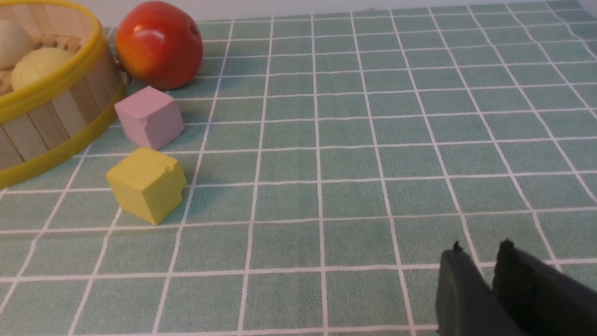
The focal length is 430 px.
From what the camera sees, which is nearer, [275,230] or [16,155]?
[275,230]

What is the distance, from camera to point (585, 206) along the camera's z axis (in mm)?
300

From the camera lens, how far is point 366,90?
1.377ft

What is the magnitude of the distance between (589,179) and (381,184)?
0.153 metres

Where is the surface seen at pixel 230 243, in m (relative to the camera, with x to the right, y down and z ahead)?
(-0.046, 0.051, 0.295)

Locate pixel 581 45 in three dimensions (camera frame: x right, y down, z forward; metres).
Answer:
(0.300, -0.130, 0.457)

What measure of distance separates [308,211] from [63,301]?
6.46 inches

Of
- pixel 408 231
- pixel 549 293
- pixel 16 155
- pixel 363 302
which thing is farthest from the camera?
pixel 16 155

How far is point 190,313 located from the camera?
0.258 metres

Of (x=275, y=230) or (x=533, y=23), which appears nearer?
(x=275, y=230)

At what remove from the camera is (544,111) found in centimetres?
38.0

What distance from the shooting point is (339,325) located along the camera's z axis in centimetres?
24.7

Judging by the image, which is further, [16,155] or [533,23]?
[533,23]

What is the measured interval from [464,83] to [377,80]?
8.3 cm

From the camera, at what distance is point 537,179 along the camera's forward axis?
1.054 feet

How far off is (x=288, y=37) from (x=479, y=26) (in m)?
0.220

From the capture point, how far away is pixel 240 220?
309mm

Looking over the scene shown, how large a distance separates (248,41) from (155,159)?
246mm

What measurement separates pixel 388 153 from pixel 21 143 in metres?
0.282

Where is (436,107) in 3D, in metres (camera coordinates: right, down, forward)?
(0.126, -0.055, 0.394)

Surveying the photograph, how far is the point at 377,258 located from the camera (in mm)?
278

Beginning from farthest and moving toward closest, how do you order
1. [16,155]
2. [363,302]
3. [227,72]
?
[227,72] > [16,155] > [363,302]

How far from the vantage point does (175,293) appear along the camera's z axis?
268mm
